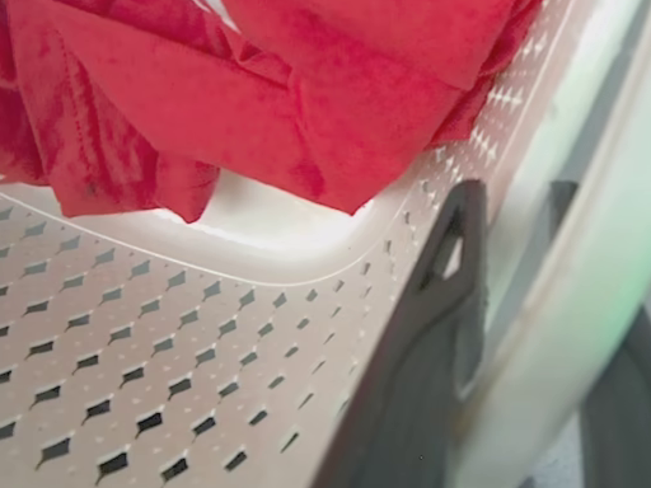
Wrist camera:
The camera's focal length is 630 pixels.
What's farther from the viewpoint: the point at (342, 8) or the point at (263, 89)? Answer: the point at (263, 89)
Checking: how far is the point at (465, 18) from the point at (254, 256), in centimetres? Answer: 13.3 cm
From where the camera sits, does the point at (129, 169) lie nearer than the point at (211, 20)? True or false? Answer: false
How far away does the point at (254, 256) sit from the point where this was shot, in centimetres? Answer: 24.6 cm
What's the distance between the point at (276, 167) and the point at (263, 89), in centimetres? Answer: 2.2 cm
Is the separation between the point at (276, 167) and the camera under 8 cm? True or false? Answer: false
Depth to the point at (465, 18), please. (Unit: centimetres) Answer: 14.0 cm
